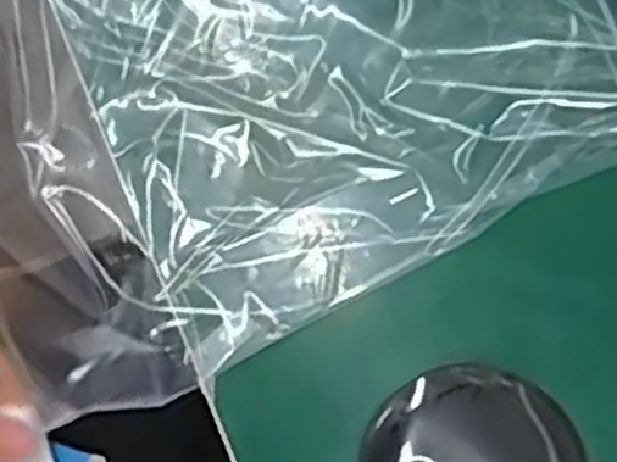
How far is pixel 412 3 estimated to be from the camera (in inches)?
14.00

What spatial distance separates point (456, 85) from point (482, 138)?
22 mm

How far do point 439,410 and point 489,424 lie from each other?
0.02m

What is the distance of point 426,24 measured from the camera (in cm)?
35.4

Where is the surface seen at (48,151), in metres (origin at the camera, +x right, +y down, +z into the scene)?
(-0.096, -0.029, 0.346)

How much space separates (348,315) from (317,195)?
1.77 inches

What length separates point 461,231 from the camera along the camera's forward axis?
1.112 feet

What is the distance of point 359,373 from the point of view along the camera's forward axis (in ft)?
1.11

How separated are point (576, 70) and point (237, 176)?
134mm

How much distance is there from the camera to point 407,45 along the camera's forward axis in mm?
354

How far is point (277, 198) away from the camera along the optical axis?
0.34 m

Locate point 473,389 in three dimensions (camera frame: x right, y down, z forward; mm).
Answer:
(57, 55, 324)

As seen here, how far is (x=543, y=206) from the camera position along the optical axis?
0.34 m

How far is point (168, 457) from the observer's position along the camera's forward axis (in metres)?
0.48

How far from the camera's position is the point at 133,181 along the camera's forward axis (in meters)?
0.34

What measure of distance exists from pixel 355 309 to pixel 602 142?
0.362ft

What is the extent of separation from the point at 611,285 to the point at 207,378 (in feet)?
0.49

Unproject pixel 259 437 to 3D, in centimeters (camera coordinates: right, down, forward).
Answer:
(-1.7, 7.3, 33.5)
